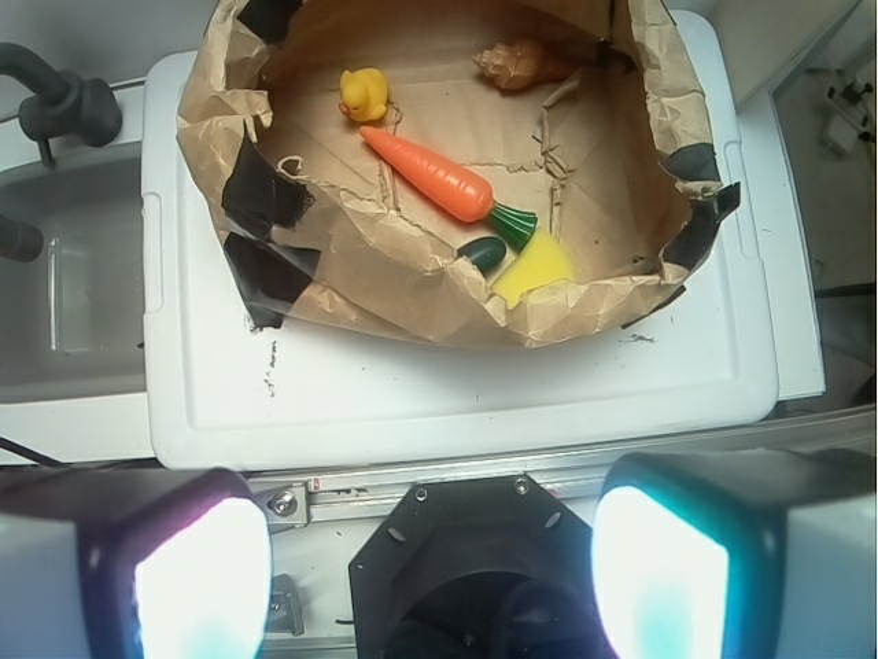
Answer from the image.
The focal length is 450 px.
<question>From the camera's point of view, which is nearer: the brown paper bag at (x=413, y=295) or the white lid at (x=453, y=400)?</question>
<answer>The brown paper bag, it seems.</answer>
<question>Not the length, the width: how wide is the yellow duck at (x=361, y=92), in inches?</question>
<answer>Around 1.2 in, I'd say.</answer>
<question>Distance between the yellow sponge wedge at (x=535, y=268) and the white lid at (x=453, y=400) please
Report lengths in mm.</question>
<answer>It comes to 96 mm.</answer>
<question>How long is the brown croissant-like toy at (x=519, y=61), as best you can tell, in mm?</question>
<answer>My estimate is 52 mm.</answer>
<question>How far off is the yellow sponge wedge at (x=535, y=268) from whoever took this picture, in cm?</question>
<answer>The camera is 27.9 cm from the yellow sponge wedge at (x=535, y=268).</answer>
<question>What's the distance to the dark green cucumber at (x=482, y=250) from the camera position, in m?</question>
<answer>About 0.279 m.</answer>
